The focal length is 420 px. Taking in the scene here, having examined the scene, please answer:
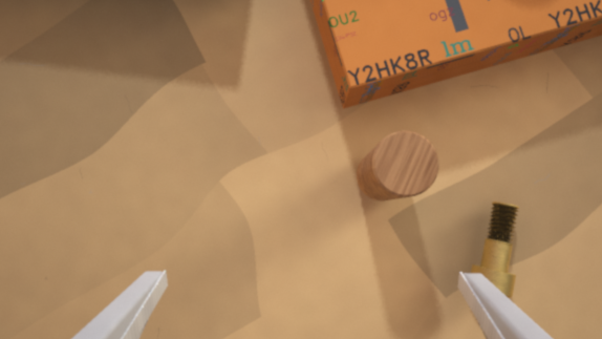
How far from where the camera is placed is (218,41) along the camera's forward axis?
0.714 feet

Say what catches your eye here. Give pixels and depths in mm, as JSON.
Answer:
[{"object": "cylinder", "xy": [399, 167], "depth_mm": 156}, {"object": "bolt", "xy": [499, 249], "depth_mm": 190}]

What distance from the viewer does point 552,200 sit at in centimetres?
20.6

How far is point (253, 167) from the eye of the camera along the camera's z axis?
0.211 m

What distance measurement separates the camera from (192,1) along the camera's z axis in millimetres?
220

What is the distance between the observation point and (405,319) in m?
0.202

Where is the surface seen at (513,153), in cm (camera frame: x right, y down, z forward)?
(10.5, -0.8, 20.9)

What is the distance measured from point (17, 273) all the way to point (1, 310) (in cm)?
1.8

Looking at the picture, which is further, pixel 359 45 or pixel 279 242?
pixel 279 242

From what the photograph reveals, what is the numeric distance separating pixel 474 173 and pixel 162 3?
0.595 feet

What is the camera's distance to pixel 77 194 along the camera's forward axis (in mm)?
211

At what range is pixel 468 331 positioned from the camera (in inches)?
7.92

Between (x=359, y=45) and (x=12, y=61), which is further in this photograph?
(x=12, y=61)

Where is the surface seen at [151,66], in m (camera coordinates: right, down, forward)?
(-0.077, -0.053, 0.217)

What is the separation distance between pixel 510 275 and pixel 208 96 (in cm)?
16.5

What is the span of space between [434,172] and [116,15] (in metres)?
0.178

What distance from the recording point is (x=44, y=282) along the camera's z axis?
20.7 cm
